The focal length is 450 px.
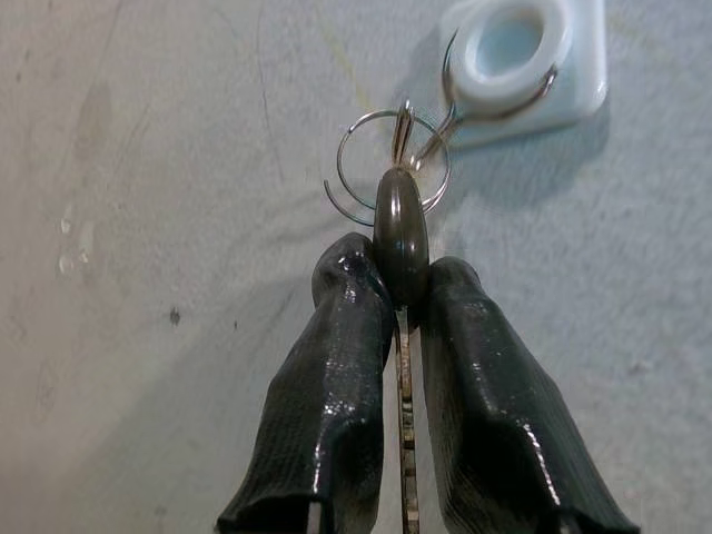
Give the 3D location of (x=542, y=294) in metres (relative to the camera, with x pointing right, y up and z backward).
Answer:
(0.043, -0.007, -0.104)

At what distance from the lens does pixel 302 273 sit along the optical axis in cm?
15.0

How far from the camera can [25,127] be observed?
36.3 centimetres

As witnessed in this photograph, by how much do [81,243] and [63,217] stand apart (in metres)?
0.04

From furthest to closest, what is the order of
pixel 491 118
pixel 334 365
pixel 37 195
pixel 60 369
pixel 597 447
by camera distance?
pixel 37 195
pixel 60 369
pixel 491 118
pixel 597 447
pixel 334 365

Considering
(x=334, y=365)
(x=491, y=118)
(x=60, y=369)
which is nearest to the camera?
(x=334, y=365)

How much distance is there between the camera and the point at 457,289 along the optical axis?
0.09 m

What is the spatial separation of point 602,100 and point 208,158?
149 millimetres

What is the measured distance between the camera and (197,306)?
0.18 m

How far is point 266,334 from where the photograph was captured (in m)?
0.16

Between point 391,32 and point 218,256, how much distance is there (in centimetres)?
10.3

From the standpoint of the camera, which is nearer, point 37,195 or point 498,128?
point 498,128

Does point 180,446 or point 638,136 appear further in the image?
point 180,446

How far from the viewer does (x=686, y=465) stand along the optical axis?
0.282 feet

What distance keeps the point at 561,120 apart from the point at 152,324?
180mm

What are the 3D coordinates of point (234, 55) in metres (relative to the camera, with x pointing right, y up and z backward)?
(-0.052, 0.088, -0.190)

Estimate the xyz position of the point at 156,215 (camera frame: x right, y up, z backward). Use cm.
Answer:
(-9.4, 2.3, -21.2)

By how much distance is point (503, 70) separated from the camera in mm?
113

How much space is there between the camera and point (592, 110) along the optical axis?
10.3cm

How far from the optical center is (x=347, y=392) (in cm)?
6.1

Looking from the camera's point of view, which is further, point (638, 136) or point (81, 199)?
point (81, 199)

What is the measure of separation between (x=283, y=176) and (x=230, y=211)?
30 mm

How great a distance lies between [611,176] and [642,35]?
0.102 ft
